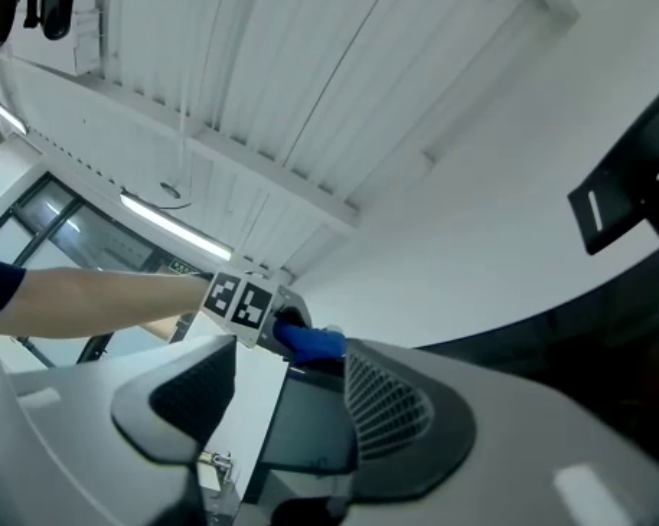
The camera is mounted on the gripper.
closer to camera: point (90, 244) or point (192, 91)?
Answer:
Point (192, 91).
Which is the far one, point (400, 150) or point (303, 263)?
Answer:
Point (303, 263).
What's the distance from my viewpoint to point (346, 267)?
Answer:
1513 mm.
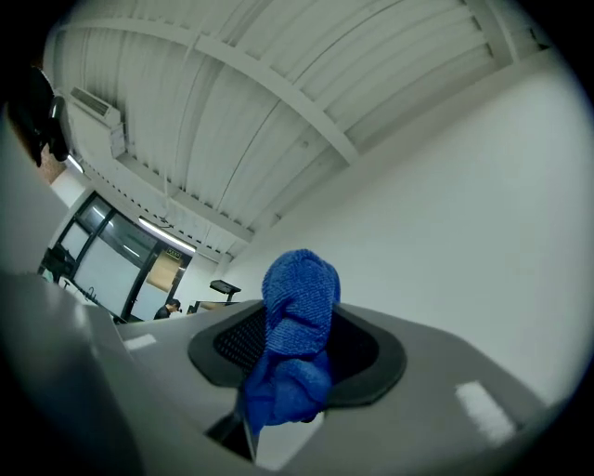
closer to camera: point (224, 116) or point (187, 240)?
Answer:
Point (224, 116).
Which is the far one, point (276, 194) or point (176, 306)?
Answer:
Point (176, 306).
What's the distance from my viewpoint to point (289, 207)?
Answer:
1550 mm.
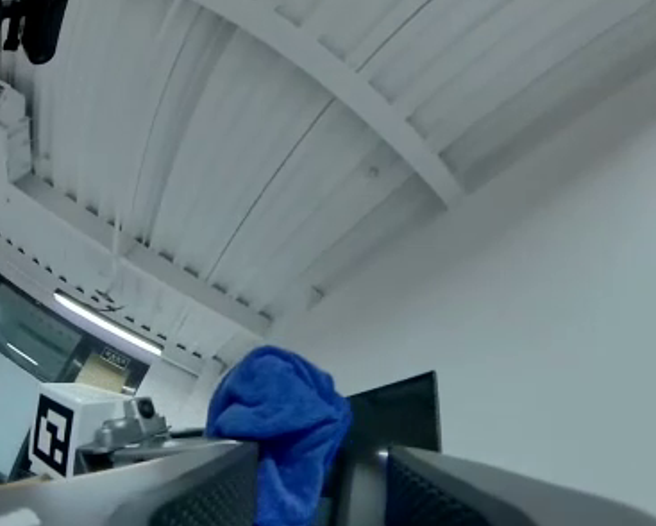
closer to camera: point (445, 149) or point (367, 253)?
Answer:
Point (445, 149).
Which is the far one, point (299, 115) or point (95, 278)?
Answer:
Point (95, 278).
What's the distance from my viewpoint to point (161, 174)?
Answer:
1502 mm.
